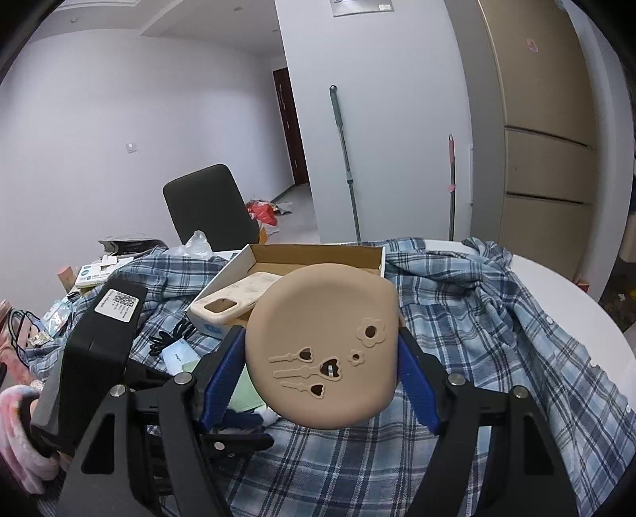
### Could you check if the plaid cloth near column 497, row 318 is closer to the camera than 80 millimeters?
Nope

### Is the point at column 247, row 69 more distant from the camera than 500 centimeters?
Nope

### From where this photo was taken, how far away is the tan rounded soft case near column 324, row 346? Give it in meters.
0.103 meters

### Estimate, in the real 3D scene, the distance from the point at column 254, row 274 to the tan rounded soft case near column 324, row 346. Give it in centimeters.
30.5 centimeters

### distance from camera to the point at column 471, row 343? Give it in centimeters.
21.2 centimeters

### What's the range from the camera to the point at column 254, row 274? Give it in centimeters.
38.9 centimeters

